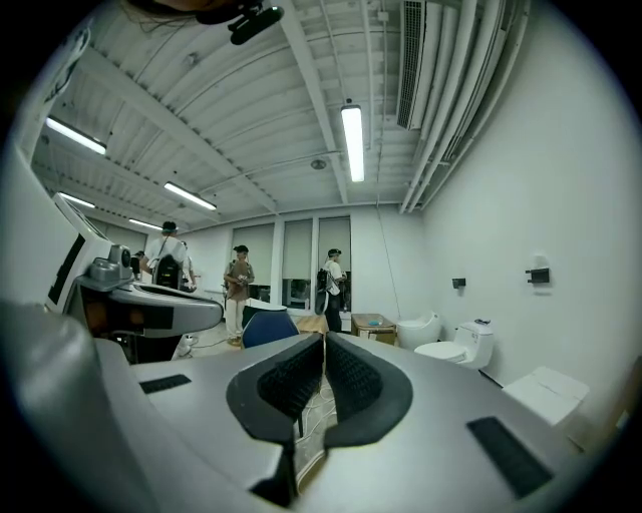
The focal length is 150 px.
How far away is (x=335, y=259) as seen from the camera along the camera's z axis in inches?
121.13

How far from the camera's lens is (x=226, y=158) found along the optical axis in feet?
6.568

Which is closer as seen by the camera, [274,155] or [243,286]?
[274,155]

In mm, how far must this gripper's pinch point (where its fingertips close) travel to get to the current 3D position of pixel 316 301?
2940

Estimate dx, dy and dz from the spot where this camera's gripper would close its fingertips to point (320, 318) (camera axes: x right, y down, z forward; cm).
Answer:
(-3.2, 63.1, 159.7)

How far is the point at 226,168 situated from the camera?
207.3cm

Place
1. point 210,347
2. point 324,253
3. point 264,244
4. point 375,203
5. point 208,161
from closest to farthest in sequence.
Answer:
point 208,161 → point 210,347 → point 375,203 → point 324,253 → point 264,244

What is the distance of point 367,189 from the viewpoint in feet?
9.747

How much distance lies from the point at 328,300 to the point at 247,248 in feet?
5.763

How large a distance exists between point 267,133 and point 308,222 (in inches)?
89.63

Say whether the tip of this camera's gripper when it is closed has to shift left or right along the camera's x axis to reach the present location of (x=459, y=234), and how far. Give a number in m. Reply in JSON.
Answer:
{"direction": "right", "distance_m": 1.858}

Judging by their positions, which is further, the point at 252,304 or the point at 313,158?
the point at 252,304

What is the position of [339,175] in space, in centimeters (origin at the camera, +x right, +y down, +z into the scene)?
(26.0, -138.6, 234.7)

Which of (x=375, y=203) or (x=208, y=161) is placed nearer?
(x=208, y=161)

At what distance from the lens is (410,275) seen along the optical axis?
9.231 feet

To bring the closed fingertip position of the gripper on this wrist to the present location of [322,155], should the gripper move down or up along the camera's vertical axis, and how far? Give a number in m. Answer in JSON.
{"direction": "up", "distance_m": 1.442}

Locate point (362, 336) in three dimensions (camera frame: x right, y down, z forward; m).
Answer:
(0.473, 0.943, 1.725)

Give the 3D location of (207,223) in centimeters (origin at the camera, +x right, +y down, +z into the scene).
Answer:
(-389.3, -117.8, 431.6)

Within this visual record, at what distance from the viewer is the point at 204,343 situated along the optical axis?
2084mm

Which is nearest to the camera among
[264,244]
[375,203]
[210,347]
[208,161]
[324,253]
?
[208,161]

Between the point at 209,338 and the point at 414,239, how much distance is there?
4547 mm

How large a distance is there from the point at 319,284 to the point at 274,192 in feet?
7.300

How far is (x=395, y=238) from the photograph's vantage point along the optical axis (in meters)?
3.023

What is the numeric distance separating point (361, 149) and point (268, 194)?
2353 mm

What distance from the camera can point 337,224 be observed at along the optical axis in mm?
3551

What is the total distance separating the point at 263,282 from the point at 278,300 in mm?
634

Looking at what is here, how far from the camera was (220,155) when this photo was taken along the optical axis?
6.162 feet
